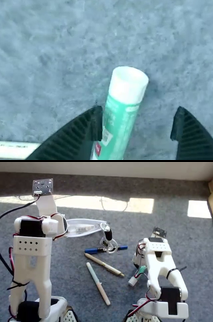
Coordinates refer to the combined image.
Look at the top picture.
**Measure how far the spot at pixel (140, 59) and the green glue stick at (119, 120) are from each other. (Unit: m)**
0.036 metres

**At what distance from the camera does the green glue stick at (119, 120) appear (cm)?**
I'd estimate 11.8 centimetres.

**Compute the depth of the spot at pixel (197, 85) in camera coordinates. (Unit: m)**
The camera is 0.126 metres from the spot at pixel (197, 85).

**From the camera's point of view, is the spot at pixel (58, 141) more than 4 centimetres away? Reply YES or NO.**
YES

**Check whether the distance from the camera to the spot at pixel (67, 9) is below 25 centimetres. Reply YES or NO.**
YES

